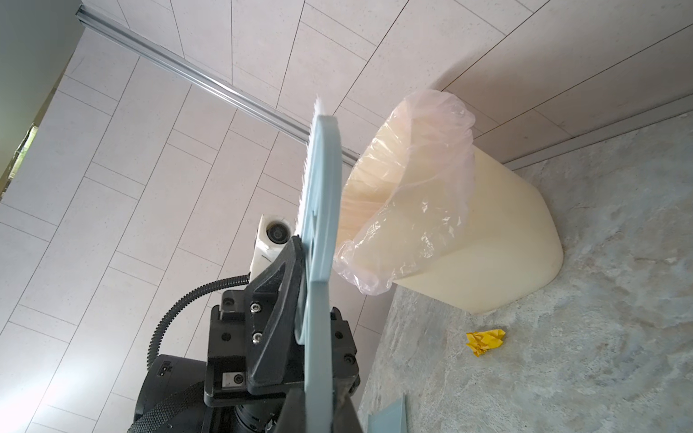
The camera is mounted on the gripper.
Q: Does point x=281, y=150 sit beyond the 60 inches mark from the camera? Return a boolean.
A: false
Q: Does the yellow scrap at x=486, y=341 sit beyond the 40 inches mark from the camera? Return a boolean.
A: false
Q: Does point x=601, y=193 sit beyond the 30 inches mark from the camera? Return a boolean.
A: false
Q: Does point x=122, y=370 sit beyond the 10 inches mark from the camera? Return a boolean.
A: true
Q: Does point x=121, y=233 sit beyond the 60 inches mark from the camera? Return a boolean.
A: false
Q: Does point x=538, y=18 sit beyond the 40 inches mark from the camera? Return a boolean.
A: false
